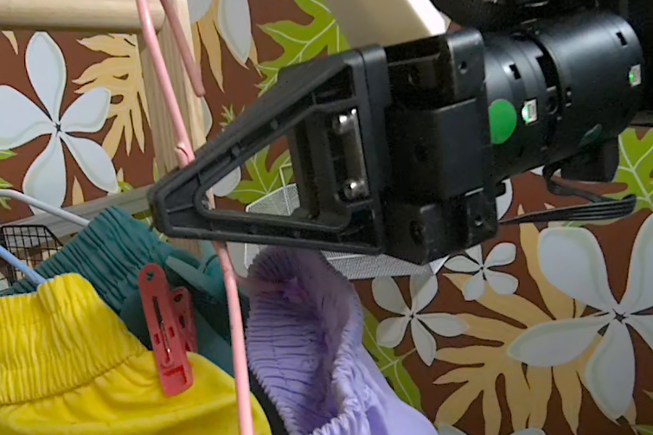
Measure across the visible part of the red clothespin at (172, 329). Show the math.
Physical size ≈ 5.2 cm
Edges: (157, 265), (186, 389)
Size in pixels = sqrt((186 - 157)^2 + (389 - 265)^2) = 127 px
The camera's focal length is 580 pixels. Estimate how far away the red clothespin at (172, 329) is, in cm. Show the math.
Distance = focal length * physical size / size in pixels = 580 * 5.2 / 127 = 23.7 cm
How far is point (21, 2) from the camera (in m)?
0.341
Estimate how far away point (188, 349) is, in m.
0.246
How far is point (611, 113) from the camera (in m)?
0.237
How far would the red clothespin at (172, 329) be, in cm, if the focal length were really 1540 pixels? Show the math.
Distance = focal length * physical size / size in pixels = 1540 * 5.2 / 127 = 63.1 cm
